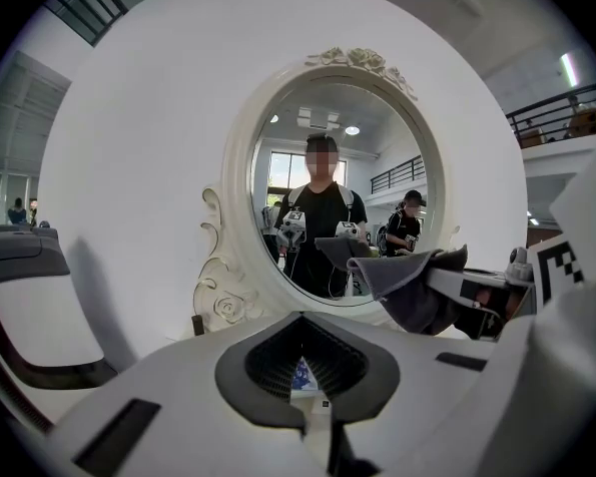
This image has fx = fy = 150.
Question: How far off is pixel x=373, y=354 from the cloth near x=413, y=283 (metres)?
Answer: 0.140m.

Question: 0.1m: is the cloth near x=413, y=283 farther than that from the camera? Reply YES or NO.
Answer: YES.

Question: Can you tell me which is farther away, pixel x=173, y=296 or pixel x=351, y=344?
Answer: Pixel x=173, y=296.

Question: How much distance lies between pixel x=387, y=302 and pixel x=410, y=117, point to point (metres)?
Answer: 0.460m.

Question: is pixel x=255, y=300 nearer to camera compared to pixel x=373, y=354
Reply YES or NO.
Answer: NO.

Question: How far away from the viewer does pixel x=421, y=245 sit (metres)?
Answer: 0.323m.

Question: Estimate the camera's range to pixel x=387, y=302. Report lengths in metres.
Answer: 0.154m.

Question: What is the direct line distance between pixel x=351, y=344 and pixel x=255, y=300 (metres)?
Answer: 0.246m.

